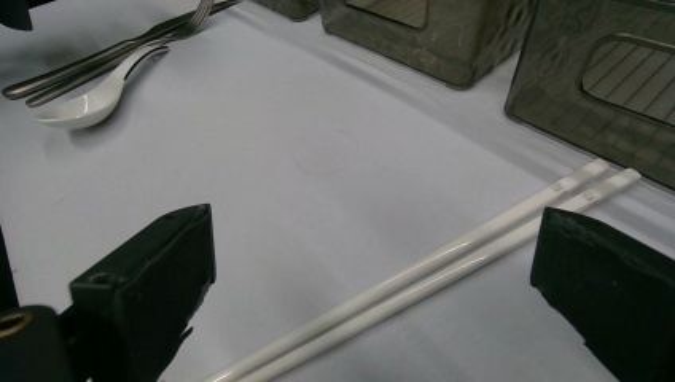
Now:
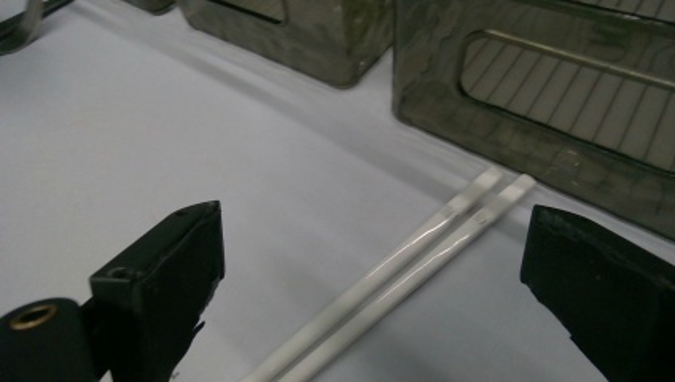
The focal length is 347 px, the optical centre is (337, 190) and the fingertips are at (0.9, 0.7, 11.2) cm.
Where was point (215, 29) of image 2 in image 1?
[349, 34]
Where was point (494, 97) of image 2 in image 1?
[613, 96]
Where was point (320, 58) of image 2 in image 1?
[444, 61]
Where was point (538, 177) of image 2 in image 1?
[644, 172]
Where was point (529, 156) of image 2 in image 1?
[637, 153]
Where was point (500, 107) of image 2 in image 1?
[618, 104]
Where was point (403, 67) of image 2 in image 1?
[526, 69]
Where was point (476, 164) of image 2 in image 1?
[582, 158]
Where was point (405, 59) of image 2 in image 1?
[530, 61]
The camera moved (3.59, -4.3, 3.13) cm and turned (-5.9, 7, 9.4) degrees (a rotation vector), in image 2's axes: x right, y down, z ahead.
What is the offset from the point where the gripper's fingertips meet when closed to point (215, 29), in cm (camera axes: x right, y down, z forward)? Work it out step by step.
In image 1: (349, 34)
Lens distortion: small
Corrected for the turn = (349, 34) rotated by (5.9, -7, -9.4) degrees = (276, -9)
Shift in x = 276 - 215 = 61 px
Pixels from centre = 276 - 337 = -61 px
Depth = (focal length * move right - pixels from centre * move ahead) / shift = (347 * 3.59 - (-61) * 3.13) / 61 = (1245.73 - (-190.93)) / 61 = 1436.66 / 61 = 23.6 cm
Right of the camera: about -8.3 cm
Down from the camera: about -11.1 cm
From the fingertips = (right, down, depth) - fingertips = (-8.3, -11.1, 23.6) - (0.9, 0.7, 11.2) = (-9.2, -11.8, 12.4) cm
Between the fingers? no
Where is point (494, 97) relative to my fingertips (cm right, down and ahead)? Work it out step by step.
In image 1: (613, 96)
Lens distortion: small
Corrected for the turn = (613, 96) rotated by (5.9, -7, -9.4) degrees = (538, 27)
Shift in y = 27 - 97 = -70 px
Pixels from centre = 27 - 190 = -163 px
Depth = (focal length * move down - pixels from centre * move ahead) / shift = (347 * (-4.3) - (-163) * 3.13) / (-70) = (-1492.1 - (-510.19)) / (-70) = -981.91 / (-70) = 14.0 cm
Right of the camera = (x - centre x) * depth / focal length = (494 - 337) * 14.0 / 347 = 6.3 cm
Down from the camera = (y - centre y) * depth / focal length = (97 - 190) * 14.0 / 347 = -3.8 cm
From the fingertips = (right, down, depth) - fingertips = (6.3, -3.8, 14.0) - (0.9, 0.7, 11.2) = (5.4, -4.5, 2.8) cm
Between the fingers? no
